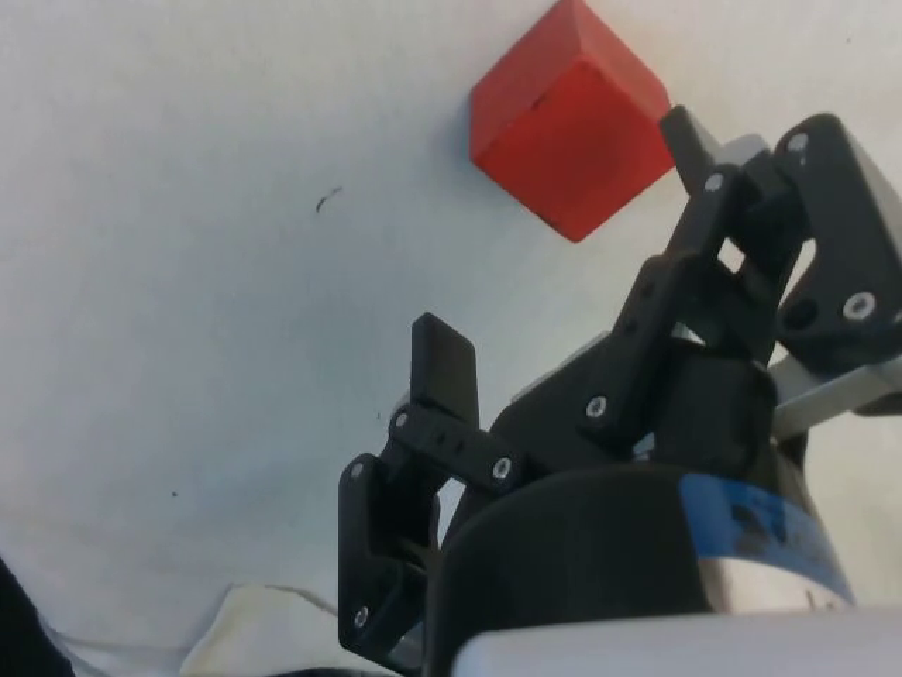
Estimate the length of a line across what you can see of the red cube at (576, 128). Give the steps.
Actual span ≈ 6.8 cm
Endpoints: (504, 57), (640, 192)
Span in pixels = √((640 − 504)² + (192 − 57)²) = 192 px
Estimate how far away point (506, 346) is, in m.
0.394
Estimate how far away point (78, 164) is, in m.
0.339
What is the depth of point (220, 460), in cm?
45.6
